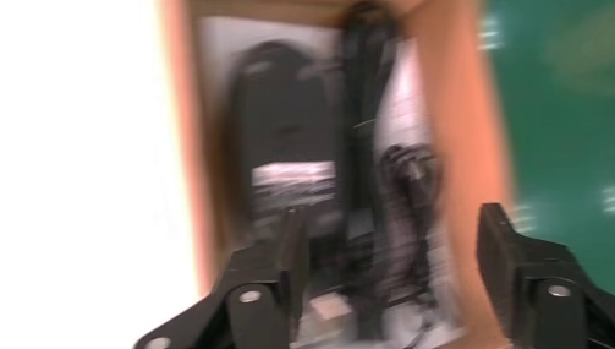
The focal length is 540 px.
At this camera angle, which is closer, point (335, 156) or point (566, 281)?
point (566, 281)

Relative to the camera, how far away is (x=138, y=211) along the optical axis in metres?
0.29

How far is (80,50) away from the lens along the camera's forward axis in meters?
0.30

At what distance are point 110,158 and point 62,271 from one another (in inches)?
2.47

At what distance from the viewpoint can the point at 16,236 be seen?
10.41 inches

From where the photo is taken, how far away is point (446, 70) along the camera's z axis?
38.2cm

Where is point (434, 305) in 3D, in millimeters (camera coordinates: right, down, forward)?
(92, 95, 374)

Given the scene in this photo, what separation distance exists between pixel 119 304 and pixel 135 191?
0.06 meters

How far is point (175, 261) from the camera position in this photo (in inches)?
11.76

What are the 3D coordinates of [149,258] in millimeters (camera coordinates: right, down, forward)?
(-83, 46, 292)

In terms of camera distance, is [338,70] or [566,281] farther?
[338,70]

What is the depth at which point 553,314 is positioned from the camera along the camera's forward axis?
10.3cm

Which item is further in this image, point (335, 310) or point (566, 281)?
point (335, 310)

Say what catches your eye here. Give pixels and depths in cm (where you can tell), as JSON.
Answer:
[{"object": "mouse", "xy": [284, 135], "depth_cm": 30.2}, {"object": "box", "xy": [182, 98]}]

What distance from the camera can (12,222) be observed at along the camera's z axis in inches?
10.44

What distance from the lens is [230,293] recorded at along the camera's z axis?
0.395 feet

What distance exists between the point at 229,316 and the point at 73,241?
0.628 ft

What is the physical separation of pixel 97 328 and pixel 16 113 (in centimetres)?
11.3
